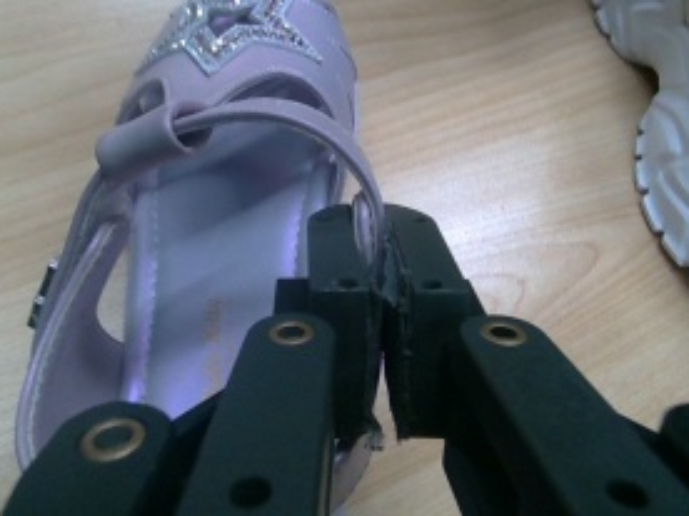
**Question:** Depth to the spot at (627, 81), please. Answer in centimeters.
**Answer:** 25.3 centimeters

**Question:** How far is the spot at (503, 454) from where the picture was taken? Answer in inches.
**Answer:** 2.5 inches

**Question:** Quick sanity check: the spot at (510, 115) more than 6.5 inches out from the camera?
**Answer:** yes

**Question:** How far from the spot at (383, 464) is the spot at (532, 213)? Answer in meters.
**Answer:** 0.109 meters

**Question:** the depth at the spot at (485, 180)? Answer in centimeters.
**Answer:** 20.5 centimeters

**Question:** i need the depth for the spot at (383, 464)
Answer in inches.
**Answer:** 5.8 inches

